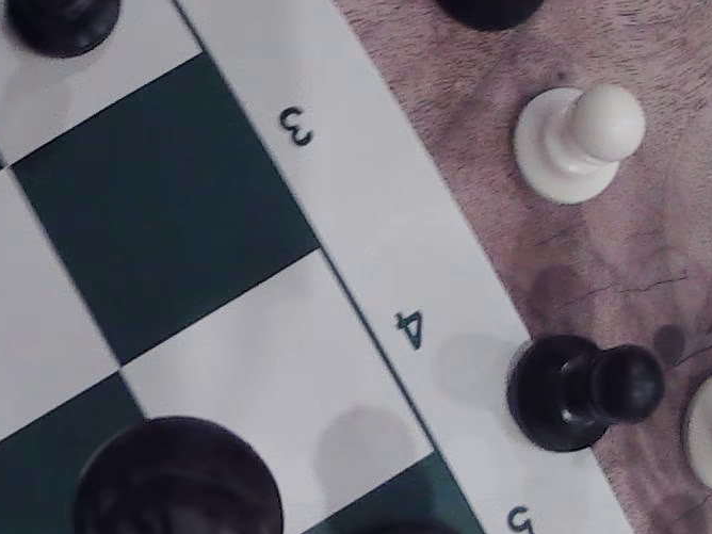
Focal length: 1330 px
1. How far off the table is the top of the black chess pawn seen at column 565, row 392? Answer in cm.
3.1 centimetres
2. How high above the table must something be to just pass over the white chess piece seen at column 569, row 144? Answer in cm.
3.0 centimetres
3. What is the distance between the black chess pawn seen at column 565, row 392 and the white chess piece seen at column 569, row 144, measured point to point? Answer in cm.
3.9 centimetres
